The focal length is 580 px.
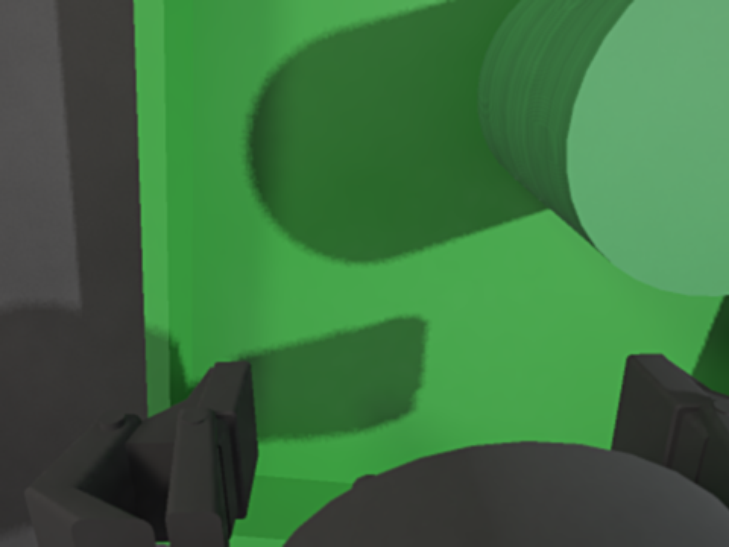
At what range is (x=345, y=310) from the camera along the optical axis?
17.6cm

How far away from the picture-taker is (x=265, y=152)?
0.156 m

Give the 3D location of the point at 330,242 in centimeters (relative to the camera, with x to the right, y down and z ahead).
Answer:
(-1.0, -0.9, 16.7)

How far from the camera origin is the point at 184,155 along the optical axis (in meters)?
0.146

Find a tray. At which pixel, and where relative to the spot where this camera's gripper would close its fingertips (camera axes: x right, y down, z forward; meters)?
(389, 252), offset (-0.008, -0.036, 0.039)

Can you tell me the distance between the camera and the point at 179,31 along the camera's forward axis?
131mm

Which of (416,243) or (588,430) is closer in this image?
(416,243)

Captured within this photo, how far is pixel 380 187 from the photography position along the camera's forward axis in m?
0.161

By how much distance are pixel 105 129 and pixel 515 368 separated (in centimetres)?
14.2

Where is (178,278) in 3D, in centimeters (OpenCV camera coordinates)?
(-5.0, 0.1, 15.2)

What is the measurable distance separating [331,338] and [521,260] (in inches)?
2.42

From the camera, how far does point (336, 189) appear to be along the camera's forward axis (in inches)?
6.33

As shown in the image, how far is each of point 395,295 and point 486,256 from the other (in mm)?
29

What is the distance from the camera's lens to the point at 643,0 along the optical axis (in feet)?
0.282

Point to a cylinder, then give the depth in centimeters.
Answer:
[664, 132], 9.4 centimeters

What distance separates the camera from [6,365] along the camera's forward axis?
182mm

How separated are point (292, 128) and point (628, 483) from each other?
120 mm
